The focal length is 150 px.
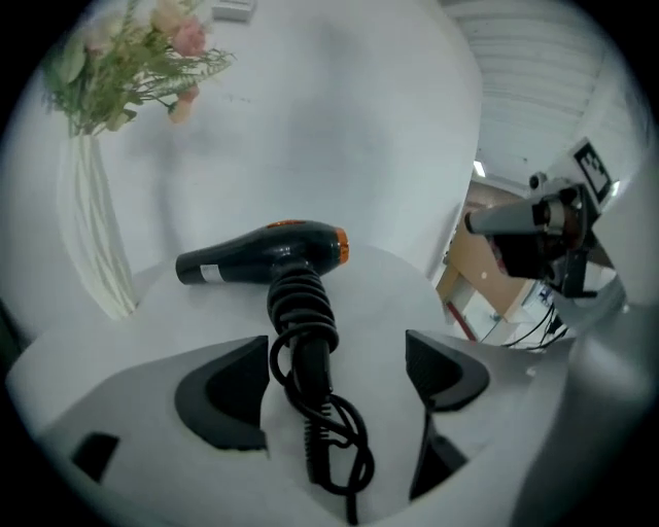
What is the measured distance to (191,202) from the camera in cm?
25.5

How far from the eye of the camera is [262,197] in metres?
0.342

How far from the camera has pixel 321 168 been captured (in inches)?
15.37

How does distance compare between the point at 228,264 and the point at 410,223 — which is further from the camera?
the point at 410,223

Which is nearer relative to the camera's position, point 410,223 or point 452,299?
point 410,223

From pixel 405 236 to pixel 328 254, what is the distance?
752 mm

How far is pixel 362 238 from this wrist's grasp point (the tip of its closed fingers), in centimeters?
54.1

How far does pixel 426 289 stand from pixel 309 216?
35.3 cm

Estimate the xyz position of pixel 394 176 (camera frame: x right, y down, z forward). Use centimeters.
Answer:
(25.7, -34.8, 55.9)

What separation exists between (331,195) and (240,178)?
25.4cm

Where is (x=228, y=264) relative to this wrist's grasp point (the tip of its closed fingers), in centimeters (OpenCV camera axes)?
(-12.8, -5.1, 5.2)

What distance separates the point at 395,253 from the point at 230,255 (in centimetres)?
82.1

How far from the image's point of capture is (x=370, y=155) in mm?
453

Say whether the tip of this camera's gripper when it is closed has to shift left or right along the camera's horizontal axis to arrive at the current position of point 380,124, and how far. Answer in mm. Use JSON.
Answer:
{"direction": "right", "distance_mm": 158}

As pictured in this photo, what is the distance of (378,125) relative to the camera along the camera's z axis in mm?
408

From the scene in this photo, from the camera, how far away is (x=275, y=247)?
0.166 m

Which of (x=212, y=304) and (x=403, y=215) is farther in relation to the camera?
(x=403, y=215)

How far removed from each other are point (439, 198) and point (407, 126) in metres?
0.584

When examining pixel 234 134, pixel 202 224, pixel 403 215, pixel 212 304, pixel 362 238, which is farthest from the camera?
pixel 403 215

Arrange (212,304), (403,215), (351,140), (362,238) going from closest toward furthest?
1. (212,304)
2. (351,140)
3. (362,238)
4. (403,215)

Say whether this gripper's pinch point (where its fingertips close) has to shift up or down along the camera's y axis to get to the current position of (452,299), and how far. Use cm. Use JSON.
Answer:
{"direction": "down", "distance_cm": 31.2}

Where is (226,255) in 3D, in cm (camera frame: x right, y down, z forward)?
(-12.3, -0.7, 16.2)

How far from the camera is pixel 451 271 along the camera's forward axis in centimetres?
133.8

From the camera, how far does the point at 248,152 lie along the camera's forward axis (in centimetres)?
27.8

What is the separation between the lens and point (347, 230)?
1.791ft

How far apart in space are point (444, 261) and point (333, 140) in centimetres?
168.7

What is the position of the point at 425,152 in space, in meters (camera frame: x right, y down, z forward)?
(0.463, -0.538, 0.601)
